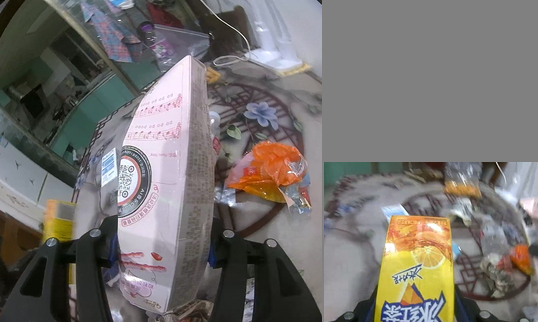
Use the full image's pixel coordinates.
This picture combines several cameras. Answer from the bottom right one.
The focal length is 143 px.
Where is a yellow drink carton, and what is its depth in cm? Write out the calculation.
Pixel: (416, 291)
Opposite edges: (376, 292), (454, 297)
Apparent span = √((454 - 376)² + (297 - 292)²) = 78 px
Physical span ≈ 5.4 cm
Depth = focal length · physical span / apparent span = 143 · 5.4 / 78 = 9.9 cm
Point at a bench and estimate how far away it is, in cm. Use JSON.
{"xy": [337, 268], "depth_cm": 23.7}
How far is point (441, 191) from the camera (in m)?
0.488
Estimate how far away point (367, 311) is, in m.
0.080
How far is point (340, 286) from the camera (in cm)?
21.5
